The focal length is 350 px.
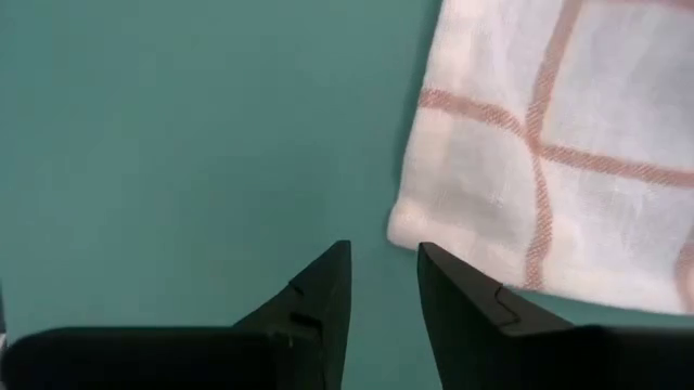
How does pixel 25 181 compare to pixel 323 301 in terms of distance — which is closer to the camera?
pixel 323 301

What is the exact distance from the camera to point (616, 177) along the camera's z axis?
0.451 ft

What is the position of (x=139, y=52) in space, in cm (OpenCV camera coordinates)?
(-8.5, -5.9, 14.1)

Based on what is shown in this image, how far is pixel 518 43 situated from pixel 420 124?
4.9cm

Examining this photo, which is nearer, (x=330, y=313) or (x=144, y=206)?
(x=330, y=313)

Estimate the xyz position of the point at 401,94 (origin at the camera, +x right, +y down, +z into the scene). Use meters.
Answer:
(0.021, -0.040, 0.138)

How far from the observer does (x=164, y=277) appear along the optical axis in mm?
151

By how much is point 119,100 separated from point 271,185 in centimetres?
7.2

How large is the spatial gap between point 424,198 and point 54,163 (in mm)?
156

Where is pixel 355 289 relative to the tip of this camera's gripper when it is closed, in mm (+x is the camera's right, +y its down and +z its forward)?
(-8, 21, 38)

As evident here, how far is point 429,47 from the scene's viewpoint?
0.446 ft

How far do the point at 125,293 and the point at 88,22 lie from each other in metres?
0.114

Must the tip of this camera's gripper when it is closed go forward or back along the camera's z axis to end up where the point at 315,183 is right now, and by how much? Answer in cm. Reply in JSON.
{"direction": "forward", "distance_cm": 3.4}

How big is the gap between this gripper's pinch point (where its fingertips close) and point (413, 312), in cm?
5.2

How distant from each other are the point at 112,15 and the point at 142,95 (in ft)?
0.110

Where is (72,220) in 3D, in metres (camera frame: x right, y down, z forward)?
(-0.120, 0.010, 0.150)

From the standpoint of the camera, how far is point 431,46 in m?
0.136

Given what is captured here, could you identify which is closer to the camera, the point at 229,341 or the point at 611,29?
the point at 229,341

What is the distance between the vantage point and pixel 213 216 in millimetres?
147

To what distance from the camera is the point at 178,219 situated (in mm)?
148

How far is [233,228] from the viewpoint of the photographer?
147 mm

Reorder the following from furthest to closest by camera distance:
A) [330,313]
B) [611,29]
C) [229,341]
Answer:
[611,29] → [330,313] → [229,341]

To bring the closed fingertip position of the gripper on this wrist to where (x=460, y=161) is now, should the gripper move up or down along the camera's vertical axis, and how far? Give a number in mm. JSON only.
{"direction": "up", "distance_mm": 32}

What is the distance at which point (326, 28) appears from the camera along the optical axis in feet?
0.448

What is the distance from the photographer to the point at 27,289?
15.5cm

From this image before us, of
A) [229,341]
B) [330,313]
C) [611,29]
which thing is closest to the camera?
[229,341]
